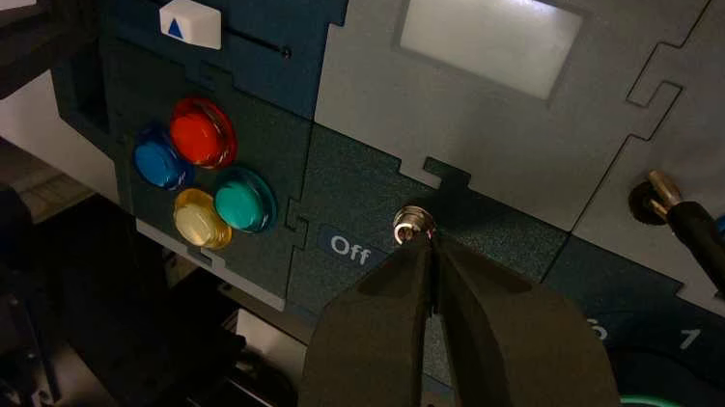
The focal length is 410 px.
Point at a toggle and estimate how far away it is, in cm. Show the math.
Position in the image: (413, 224)
Opposite edges: (393, 227), (433, 219)
Span in pixels = sqrt((433 - 393)**2 + (227 - 219)**2) = 41 px
Actual span ~ 1.5 cm
Depth = focal length * actual span / span in pixels = 410 * 1.5 / 41 = 15.0 cm
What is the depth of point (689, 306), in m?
0.128
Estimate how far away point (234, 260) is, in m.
0.204
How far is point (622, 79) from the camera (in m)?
0.111
